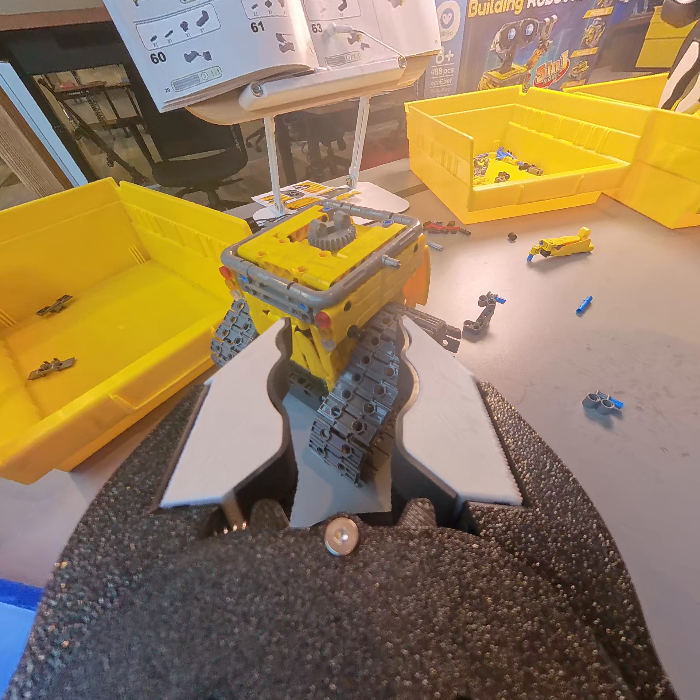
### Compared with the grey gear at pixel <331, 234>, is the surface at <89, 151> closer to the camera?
no

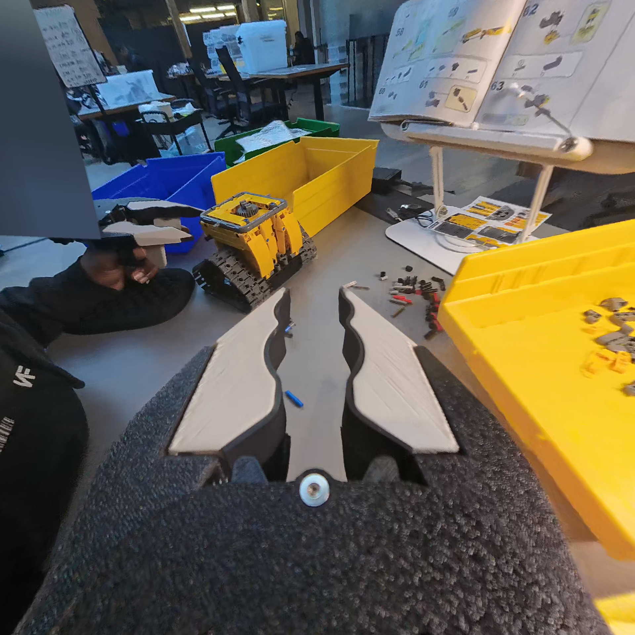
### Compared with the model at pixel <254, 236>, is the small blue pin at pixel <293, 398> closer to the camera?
yes

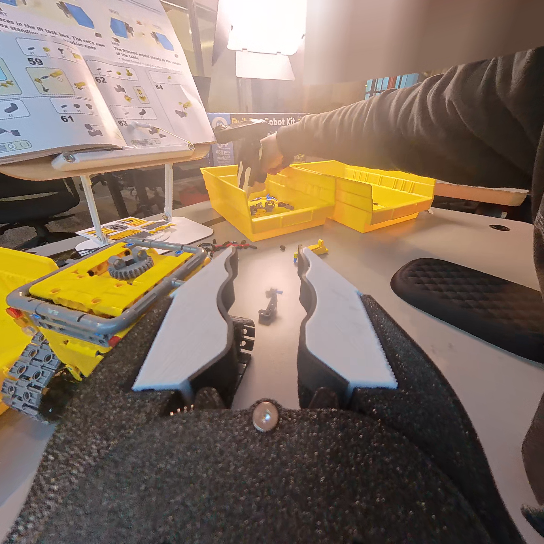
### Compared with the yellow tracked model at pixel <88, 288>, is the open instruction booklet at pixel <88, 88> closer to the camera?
no

